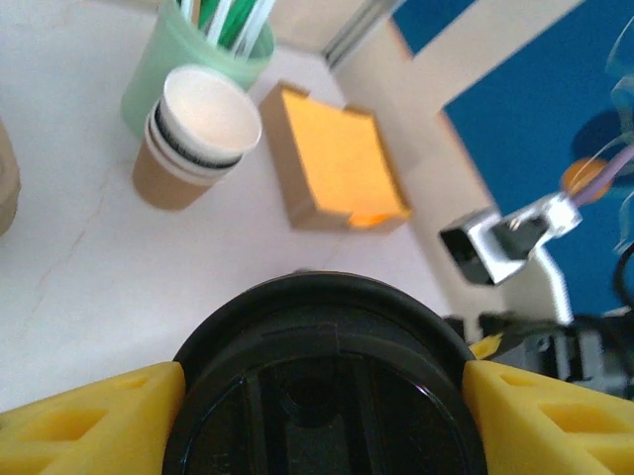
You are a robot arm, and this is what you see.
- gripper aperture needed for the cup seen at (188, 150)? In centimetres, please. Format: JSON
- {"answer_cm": 8.1}
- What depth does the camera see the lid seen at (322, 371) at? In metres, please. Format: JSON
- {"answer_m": 0.084}
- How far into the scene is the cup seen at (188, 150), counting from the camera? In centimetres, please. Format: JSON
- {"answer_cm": 31.3}
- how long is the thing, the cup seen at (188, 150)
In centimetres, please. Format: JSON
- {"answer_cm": 14.0}
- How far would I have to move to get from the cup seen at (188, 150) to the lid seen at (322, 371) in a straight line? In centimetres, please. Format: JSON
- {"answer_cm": 27.0}
